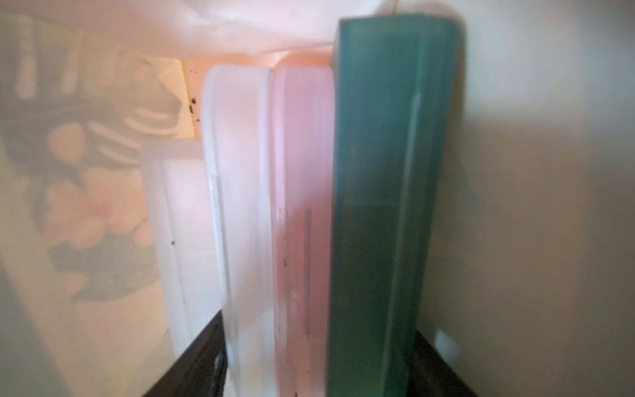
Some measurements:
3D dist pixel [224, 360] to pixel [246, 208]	0.062m.
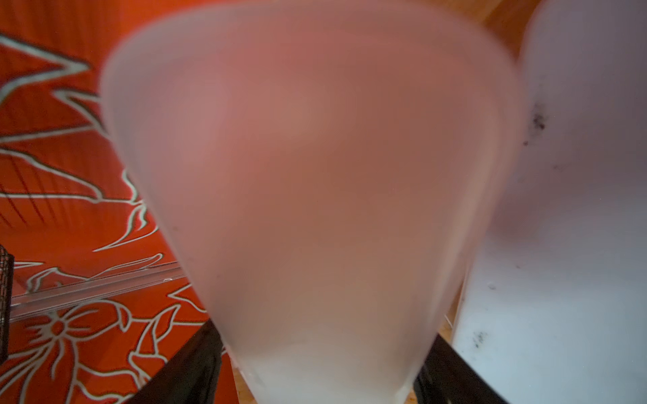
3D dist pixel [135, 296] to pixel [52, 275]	0.160m.
